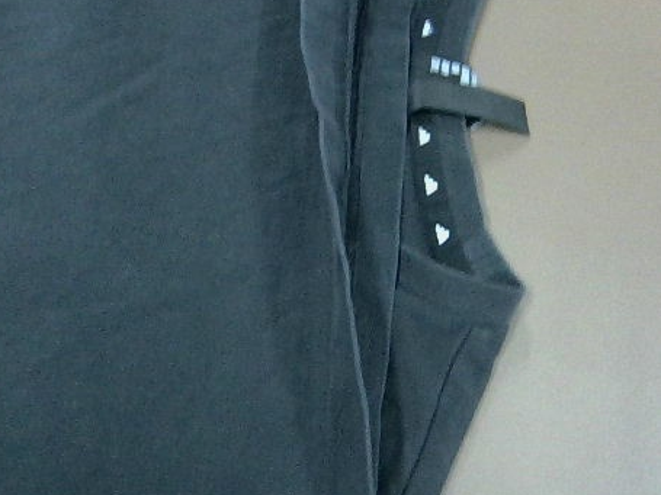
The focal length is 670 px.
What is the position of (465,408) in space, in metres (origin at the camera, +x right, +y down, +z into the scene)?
(0.046, 0.055, 0.234)

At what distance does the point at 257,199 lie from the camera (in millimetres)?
250

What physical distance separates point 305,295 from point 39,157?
0.11m

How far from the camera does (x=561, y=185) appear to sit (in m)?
0.27

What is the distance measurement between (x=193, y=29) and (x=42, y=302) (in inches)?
4.92

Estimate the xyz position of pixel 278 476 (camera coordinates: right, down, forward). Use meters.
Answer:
(-0.017, 0.074, 0.216)

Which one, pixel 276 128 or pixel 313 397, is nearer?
pixel 313 397

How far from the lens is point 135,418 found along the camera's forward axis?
0.726 feet

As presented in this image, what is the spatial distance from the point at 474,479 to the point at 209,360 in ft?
0.33

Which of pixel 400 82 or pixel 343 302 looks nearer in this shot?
pixel 343 302

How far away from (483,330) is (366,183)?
0.220ft

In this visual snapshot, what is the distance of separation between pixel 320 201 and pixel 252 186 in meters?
0.03

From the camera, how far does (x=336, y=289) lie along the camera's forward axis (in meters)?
0.24

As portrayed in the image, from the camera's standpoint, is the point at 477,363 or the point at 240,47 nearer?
the point at 477,363

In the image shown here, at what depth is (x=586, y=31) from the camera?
0.30 m

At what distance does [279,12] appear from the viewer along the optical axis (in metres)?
0.28

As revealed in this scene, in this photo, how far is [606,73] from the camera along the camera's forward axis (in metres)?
0.29

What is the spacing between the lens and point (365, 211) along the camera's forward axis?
24.7 centimetres

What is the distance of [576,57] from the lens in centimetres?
29.4

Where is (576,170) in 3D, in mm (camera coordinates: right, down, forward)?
(98, -31, 277)

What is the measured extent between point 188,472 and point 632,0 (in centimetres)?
27.3
